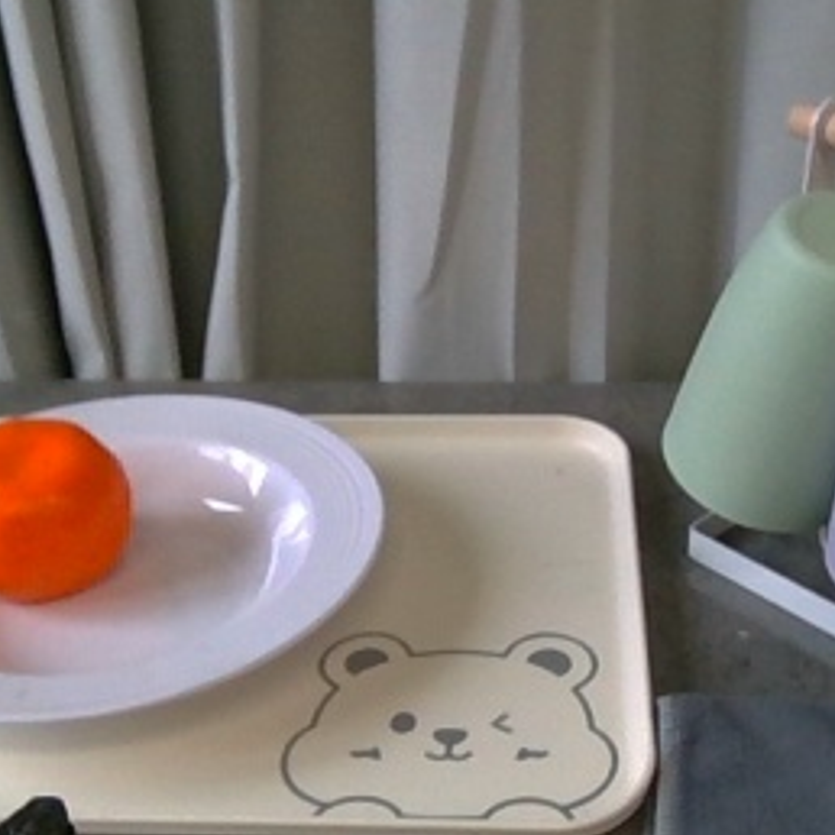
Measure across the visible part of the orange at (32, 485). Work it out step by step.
True size ≈ 7.1 cm
Edge pixels: (32, 419), (32, 600)
Apparent size = 600 - 419 = 181 px
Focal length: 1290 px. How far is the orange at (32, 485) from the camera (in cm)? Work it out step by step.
Depth = focal length × true size / apparent size = 1290 × 7.1 / 181 = 50.6 cm
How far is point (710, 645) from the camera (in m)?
0.49
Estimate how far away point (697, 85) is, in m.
0.61
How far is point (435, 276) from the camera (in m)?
0.65
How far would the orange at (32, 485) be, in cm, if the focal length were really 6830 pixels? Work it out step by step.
Depth = focal length × true size / apparent size = 6830 × 7.1 / 181 = 267.9 cm
